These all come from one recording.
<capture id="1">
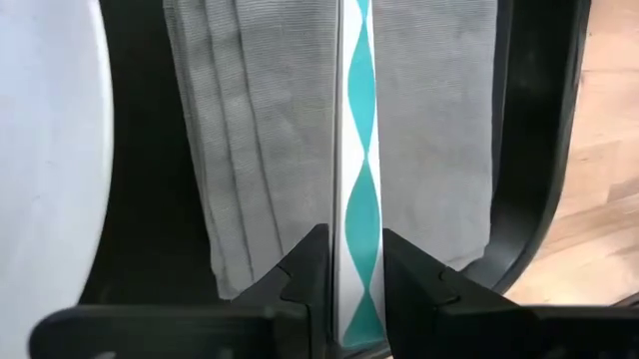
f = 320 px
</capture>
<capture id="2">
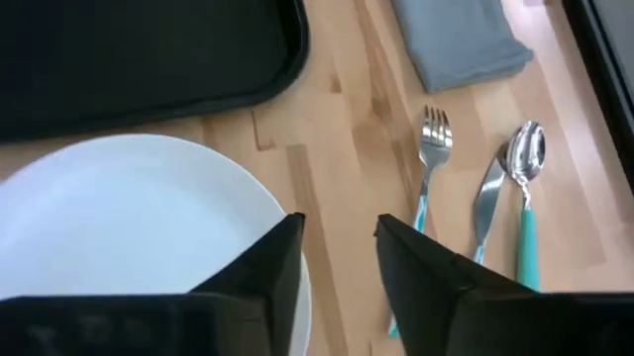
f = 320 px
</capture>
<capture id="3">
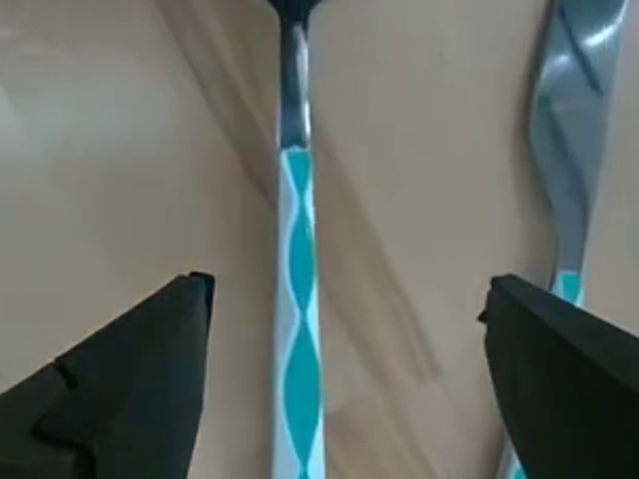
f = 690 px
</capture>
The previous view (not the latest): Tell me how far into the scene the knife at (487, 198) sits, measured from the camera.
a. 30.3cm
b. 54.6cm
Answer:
a. 30.3cm
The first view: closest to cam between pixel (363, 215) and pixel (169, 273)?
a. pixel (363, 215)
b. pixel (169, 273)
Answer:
a. pixel (363, 215)
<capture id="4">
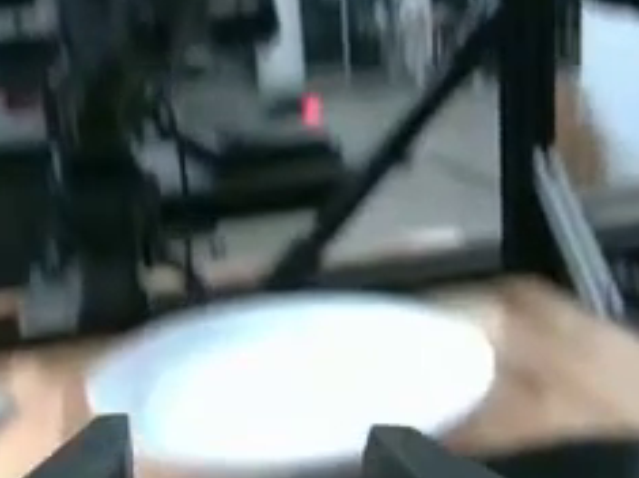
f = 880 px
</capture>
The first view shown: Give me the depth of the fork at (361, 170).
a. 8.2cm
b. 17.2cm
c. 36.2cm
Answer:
a. 8.2cm
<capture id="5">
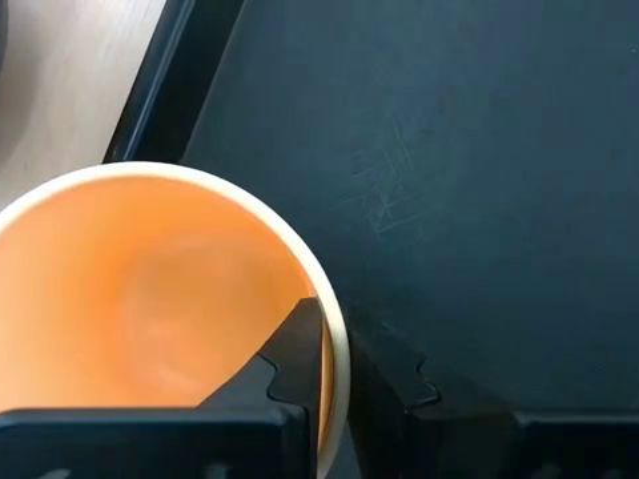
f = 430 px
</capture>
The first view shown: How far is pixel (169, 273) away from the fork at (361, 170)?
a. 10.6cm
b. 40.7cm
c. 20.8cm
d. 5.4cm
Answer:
a. 10.6cm
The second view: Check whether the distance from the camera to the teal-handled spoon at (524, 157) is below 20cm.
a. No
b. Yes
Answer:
a. No
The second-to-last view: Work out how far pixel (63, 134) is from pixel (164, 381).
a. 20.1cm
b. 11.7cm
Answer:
a. 20.1cm
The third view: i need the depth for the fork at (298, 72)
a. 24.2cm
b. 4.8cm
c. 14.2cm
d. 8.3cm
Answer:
c. 14.2cm
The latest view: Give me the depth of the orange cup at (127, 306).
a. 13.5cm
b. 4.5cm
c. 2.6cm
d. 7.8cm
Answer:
a. 13.5cm
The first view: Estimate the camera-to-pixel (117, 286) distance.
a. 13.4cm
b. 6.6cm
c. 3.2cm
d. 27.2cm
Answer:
a. 13.4cm
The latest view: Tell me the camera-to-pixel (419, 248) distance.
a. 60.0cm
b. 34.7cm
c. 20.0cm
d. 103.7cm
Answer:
c. 20.0cm
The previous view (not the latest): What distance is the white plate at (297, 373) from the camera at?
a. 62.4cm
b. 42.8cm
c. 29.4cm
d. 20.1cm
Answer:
a. 62.4cm
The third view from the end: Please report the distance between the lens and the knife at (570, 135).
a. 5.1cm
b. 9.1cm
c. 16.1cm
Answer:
c. 16.1cm
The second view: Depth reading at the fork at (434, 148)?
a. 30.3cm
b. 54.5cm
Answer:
a. 30.3cm
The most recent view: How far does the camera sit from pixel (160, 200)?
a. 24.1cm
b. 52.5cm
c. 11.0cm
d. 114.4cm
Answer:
c. 11.0cm
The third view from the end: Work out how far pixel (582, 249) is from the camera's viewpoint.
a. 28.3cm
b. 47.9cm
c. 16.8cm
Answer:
c. 16.8cm
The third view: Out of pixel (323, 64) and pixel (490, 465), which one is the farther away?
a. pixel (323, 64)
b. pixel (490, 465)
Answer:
b. pixel (490, 465)
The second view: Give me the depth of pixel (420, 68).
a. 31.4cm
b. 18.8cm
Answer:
a. 31.4cm
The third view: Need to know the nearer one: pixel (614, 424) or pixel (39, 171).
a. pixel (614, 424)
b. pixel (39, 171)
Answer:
a. pixel (614, 424)
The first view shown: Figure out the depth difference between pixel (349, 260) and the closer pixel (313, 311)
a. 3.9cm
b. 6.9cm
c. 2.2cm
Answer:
c. 2.2cm
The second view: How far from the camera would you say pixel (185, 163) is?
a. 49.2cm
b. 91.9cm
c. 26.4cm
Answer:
c. 26.4cm
